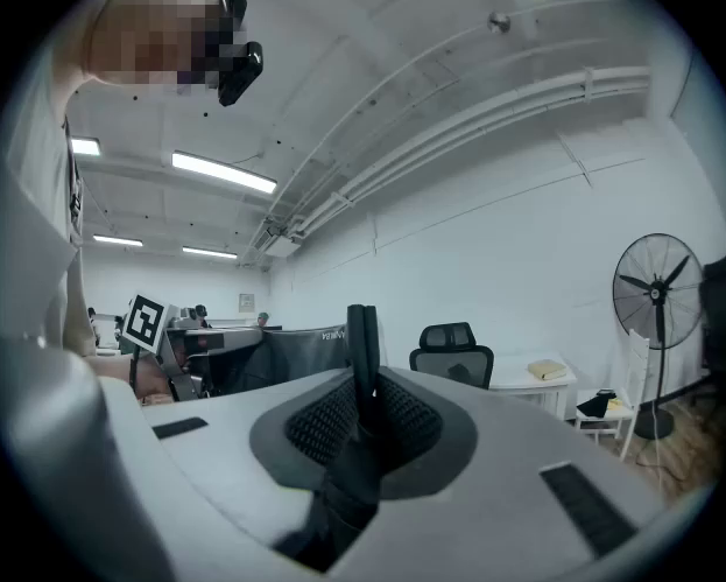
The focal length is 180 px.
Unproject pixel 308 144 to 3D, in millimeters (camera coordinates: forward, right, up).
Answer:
(2074, -823, 2157)

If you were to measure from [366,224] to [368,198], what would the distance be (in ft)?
1.46

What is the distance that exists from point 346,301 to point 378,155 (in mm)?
2336

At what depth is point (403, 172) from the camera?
169.8cm

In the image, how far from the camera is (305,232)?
3.07 metres

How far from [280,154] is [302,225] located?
1209 mm

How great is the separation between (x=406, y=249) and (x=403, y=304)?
0.69 meters

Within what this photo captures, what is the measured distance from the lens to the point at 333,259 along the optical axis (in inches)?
123.98

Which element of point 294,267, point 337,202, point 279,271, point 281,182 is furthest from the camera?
point 279,271

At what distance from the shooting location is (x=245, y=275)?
17.430 ft

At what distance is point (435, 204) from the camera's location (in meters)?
1.82

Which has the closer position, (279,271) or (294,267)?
(294,267)

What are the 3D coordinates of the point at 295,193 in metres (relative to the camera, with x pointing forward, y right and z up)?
(3.069, -1.339, 1.915)

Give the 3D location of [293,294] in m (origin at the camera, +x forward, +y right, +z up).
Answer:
(4.341, -1.788, -0.095)

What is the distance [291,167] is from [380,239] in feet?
6.45

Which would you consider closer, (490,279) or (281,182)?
(490,279)

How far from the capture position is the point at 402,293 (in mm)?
2112

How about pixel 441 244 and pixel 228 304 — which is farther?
pixel 228 304

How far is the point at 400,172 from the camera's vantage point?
1721 mm

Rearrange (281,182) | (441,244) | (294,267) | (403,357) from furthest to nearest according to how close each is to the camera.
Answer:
(294,267)
(281,182)
(403,357)
(441,244)

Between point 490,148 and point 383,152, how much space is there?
1457 millimetres

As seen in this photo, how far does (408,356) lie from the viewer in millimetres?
2018

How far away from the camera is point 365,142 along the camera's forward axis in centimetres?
182.9
